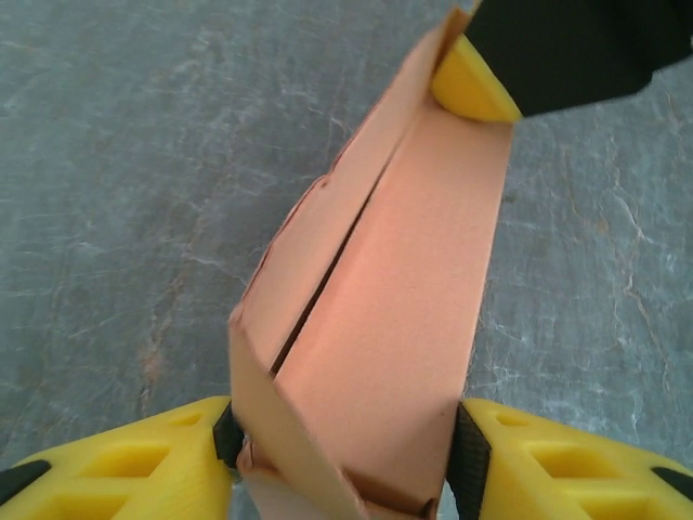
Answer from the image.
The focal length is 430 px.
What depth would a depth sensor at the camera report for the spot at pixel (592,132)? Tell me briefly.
32.2 cm.
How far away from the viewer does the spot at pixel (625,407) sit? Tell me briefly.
Maybe 22.6 cm.
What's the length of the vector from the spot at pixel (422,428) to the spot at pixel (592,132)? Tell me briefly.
roughly 32.5 cm
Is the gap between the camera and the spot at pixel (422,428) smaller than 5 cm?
No
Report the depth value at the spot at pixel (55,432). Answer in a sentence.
It's about 19.5 cm away.
